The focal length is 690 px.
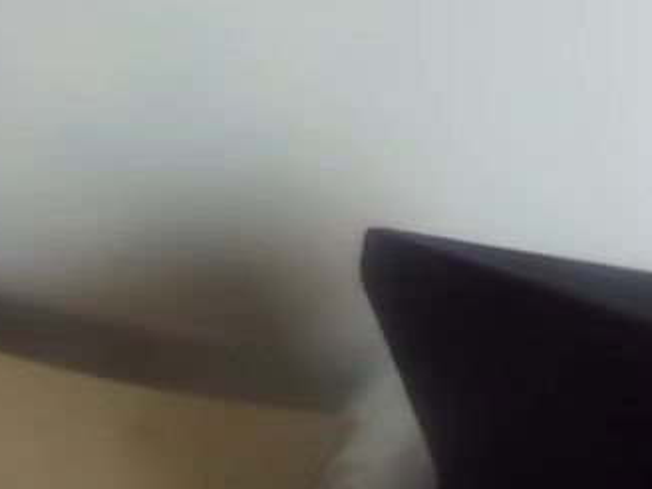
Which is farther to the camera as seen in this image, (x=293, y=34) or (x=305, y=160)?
(x=305, y=160)

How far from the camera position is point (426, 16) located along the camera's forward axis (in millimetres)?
446

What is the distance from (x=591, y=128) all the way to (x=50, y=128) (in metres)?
0.425

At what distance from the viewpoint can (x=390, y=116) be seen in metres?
0.495

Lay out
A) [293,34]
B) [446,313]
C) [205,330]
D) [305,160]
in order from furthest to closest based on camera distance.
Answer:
[205,330]
[305,160]
[293,34]
[446,313]

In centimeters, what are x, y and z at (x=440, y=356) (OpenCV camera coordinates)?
(1.6, 1.6, 9.4)

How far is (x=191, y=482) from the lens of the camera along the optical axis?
43.6 cm

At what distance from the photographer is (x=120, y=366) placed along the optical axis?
64.4cm

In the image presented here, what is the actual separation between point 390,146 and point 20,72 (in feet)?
0.907

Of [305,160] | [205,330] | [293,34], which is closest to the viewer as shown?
[293,34]

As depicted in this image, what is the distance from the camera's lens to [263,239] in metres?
0.557

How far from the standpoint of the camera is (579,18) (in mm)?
463

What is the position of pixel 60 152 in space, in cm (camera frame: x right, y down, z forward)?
(-19.6, -6.5, 47.8)

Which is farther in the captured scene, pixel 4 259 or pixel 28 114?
pixel 4 259

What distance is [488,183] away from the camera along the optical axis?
0.549 m

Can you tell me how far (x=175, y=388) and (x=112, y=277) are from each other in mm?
163

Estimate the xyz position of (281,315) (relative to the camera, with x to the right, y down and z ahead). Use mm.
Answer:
(-39, 64, 619)

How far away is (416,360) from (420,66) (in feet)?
1.314

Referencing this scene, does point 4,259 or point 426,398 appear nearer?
point 426,398

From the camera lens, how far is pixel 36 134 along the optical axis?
0.465m

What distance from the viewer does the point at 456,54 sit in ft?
1.539

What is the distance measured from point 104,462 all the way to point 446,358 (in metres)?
0.385

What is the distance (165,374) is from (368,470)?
0.973 ft
